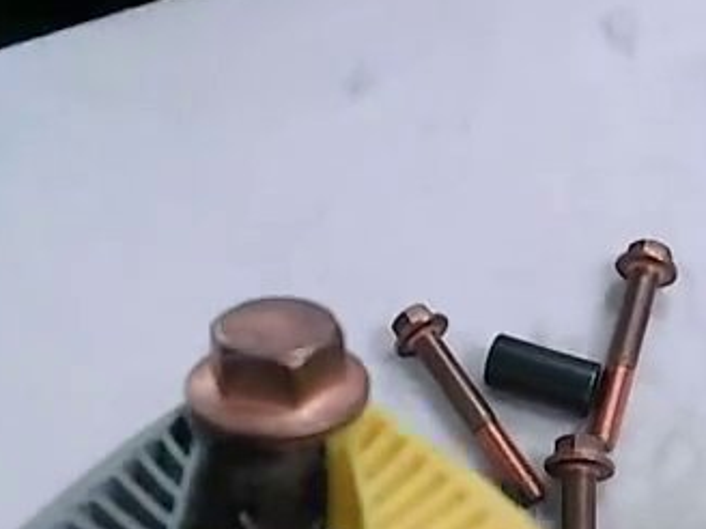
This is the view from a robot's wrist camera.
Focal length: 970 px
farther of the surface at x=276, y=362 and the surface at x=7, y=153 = The surface at x=7, y=153.
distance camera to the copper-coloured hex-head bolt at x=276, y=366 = 11.2 cm.
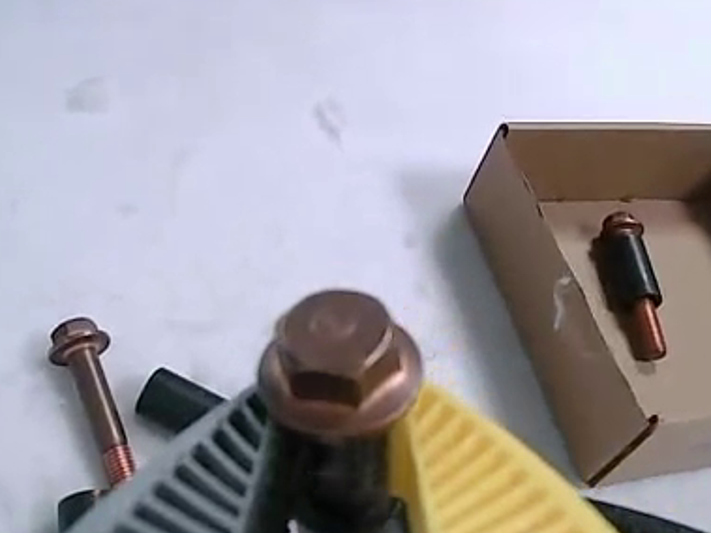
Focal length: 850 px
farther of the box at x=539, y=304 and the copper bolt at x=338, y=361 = The box.
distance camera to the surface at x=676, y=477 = 33.3 cm.
